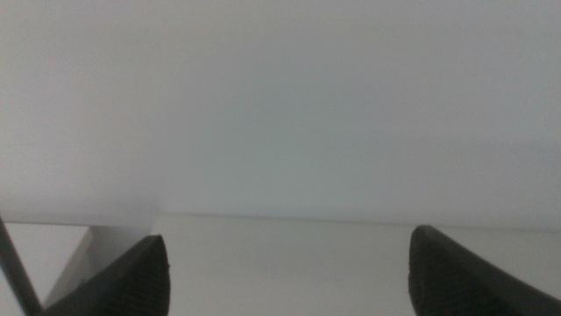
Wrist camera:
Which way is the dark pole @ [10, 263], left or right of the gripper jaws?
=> Left.
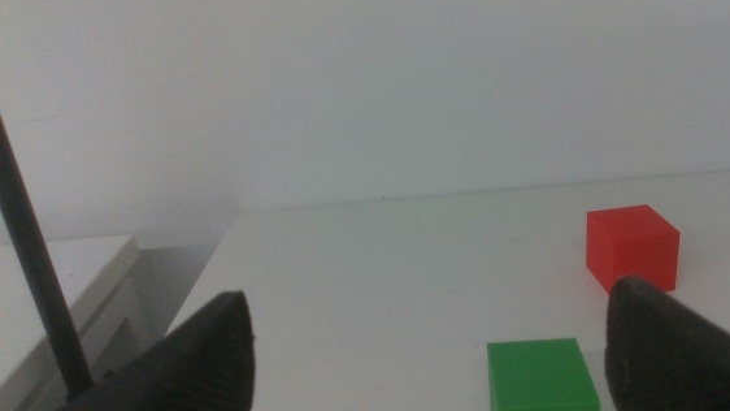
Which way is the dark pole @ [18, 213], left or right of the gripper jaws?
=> Left.
